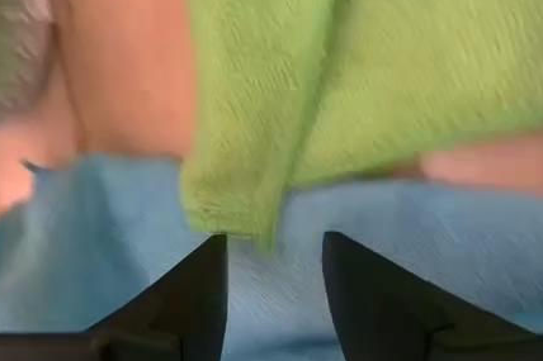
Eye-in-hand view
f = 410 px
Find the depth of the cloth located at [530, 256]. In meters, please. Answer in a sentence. That's 0.087 m.
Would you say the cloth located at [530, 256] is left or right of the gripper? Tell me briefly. Right!
